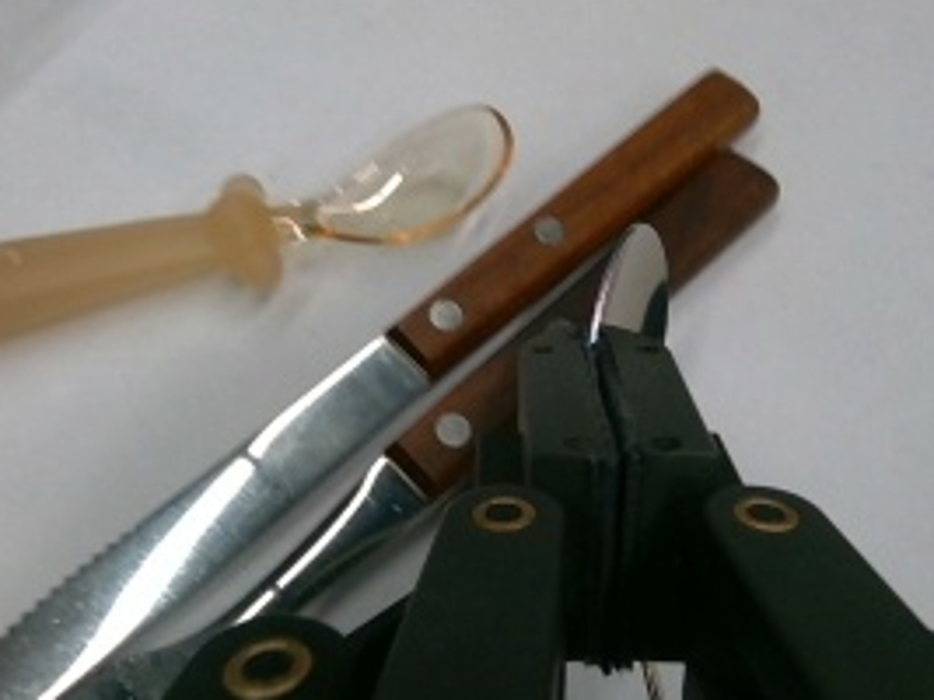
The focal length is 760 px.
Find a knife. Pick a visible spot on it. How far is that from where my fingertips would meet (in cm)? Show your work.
Where the fingertips would meet: pixel (586, 393), depth ~ 11.4 cm
Knife: pixel (152, 568), depth ~ 12.1 cm
Forward = object depth - fingertip depth = 12.1 - 11.4 = 0.7 cm
Right of the fingertips ~ -6.9 cm
Down from the fingertips ~ 2.9 cm
Total distance = sqrt(forward**2 + right**2 + down**2) = sqrt(0.7**2 + (-6.9)**2 + 2.9**2) = 7.5 cm
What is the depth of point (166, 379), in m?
0.142
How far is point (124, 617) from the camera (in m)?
0.118
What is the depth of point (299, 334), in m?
0.148
